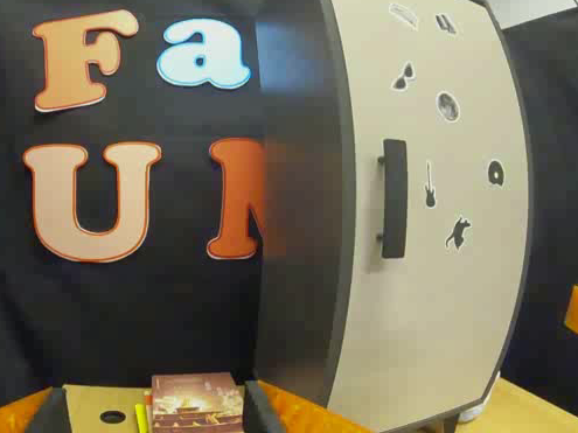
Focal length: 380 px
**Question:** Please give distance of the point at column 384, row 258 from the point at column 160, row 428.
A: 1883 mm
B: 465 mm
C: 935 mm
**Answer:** B

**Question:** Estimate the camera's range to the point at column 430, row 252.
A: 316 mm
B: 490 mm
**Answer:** B

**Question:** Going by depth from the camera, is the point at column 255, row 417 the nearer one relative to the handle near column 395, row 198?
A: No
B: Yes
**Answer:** B

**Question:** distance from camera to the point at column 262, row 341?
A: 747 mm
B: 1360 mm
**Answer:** A

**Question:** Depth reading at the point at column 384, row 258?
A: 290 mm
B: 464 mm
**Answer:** B

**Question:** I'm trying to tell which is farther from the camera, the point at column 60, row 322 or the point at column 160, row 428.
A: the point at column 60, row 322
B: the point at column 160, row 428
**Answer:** A

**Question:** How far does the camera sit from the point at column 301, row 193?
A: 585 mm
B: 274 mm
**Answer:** A

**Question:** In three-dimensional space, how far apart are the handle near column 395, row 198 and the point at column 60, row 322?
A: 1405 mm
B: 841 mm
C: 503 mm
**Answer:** B

